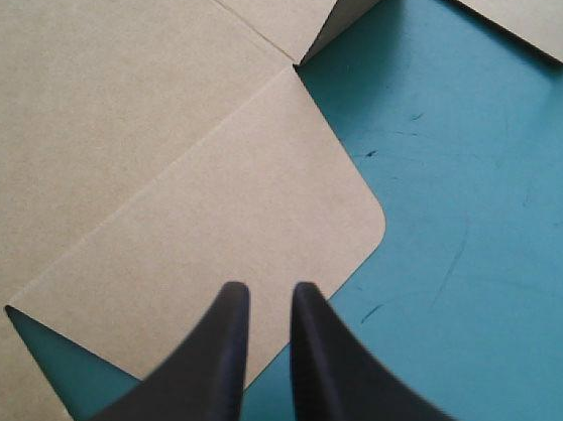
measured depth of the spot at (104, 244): 0.228 m
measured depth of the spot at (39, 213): 0.231 m
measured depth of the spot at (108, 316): 0.216 m
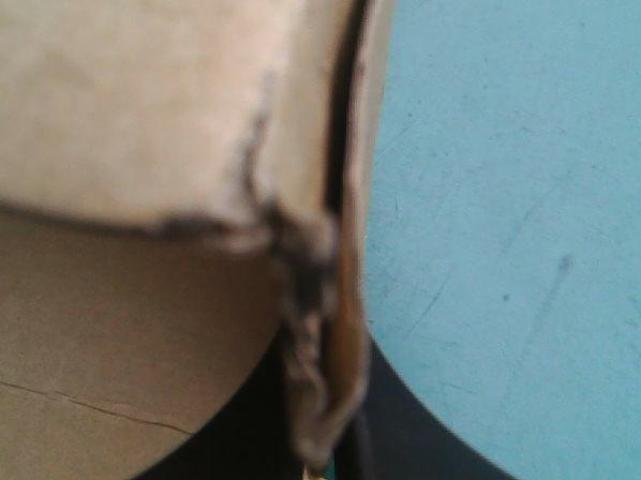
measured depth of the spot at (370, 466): 0.067 m
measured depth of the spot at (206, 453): 0.069 m
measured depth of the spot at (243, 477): 0.063 m
